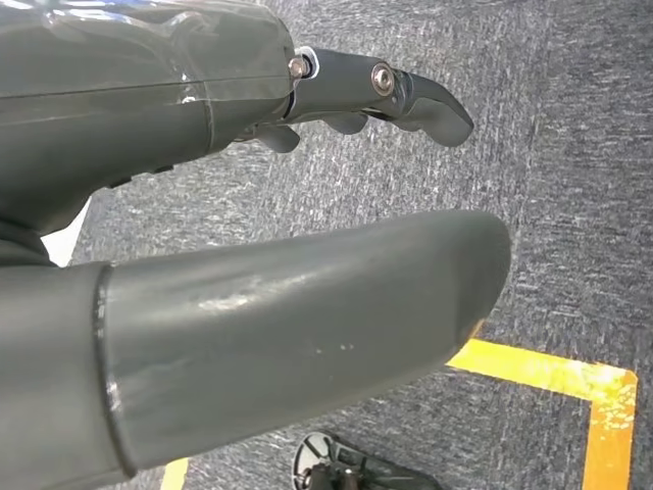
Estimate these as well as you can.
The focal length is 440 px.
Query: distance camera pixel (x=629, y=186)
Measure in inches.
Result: Roughly 23.7 in from the viewpoint.
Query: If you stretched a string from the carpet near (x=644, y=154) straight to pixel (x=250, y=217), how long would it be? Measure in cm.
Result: roughly 68.7 cm
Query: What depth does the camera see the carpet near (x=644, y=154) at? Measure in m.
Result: Approximately 0.605 m.
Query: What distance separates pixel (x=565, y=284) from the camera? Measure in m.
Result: Around 0.607 m.
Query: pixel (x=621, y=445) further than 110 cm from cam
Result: no
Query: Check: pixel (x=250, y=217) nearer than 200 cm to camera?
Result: yes
